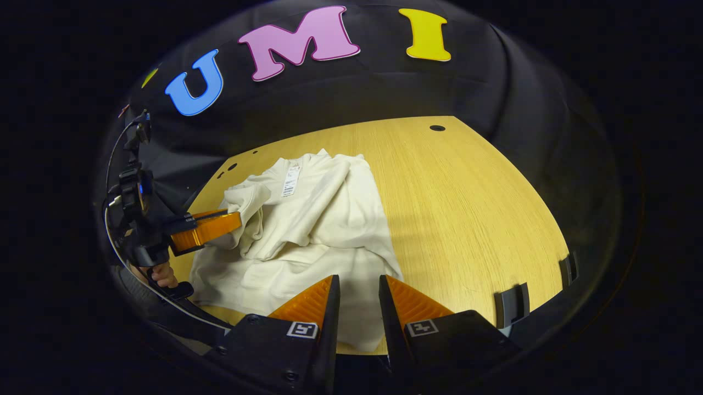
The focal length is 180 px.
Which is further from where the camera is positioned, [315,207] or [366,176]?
[366,176]

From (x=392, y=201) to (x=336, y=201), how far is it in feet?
0.333

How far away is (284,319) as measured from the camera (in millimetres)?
79

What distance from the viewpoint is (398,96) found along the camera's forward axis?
52.3 centimetres

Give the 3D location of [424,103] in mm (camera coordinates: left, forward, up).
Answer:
(-279, 544, 434)

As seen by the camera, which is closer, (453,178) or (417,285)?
(417,285)

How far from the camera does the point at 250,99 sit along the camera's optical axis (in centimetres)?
47.2

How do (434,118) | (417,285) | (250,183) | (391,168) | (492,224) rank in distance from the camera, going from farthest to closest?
(434,118) → (250,183) → (391,168) → (492,224) → (417,285)

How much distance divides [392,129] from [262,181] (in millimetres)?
468

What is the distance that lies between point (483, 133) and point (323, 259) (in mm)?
808

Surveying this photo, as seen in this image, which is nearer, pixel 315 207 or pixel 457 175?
pixel 315 207

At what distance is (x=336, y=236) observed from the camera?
260 millimetres

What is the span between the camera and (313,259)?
0.831 feet

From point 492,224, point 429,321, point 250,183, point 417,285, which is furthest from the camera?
point 250,183

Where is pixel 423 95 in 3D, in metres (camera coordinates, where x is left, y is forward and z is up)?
(-0.267, 0.511, 0.457)

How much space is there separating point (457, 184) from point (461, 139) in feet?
0.790

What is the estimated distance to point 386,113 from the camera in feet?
1.966

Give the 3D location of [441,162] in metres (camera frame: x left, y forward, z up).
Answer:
(-0.213, 0.372, 0.108)

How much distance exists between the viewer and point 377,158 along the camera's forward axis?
43.2cm

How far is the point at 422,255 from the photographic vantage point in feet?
0.746

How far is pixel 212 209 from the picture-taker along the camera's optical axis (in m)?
0.445

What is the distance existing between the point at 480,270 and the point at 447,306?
0.075 meters

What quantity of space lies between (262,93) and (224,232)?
59.7 cm
